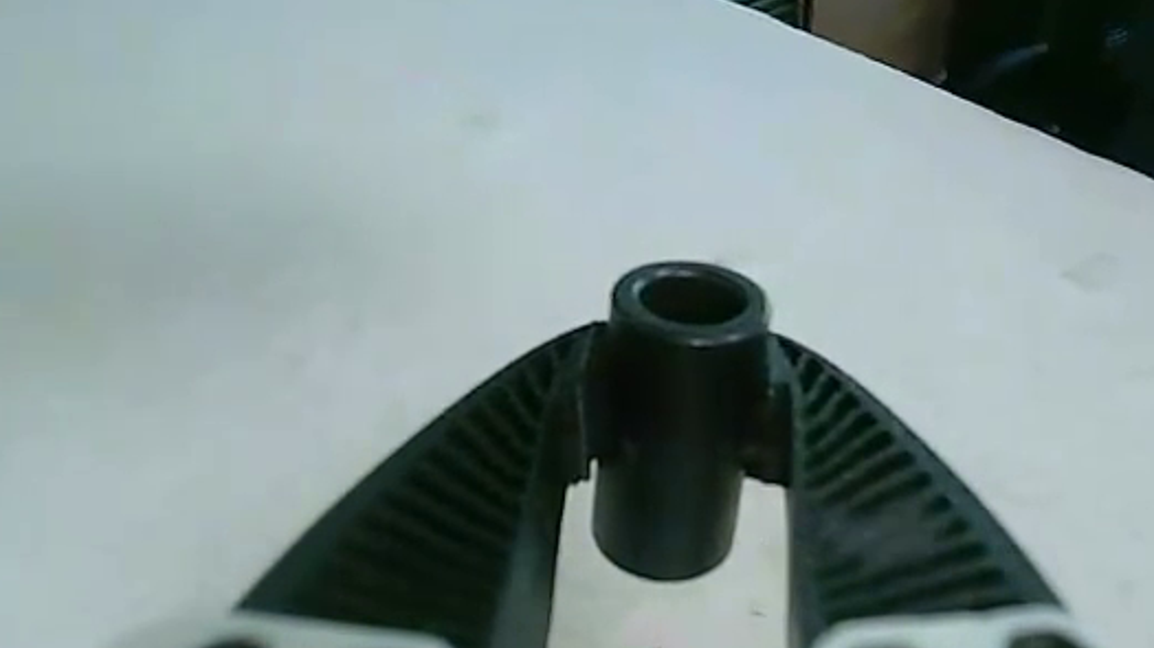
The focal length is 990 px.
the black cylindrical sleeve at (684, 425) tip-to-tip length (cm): 4
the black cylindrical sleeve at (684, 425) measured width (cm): 2
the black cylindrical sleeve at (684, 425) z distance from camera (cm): 12
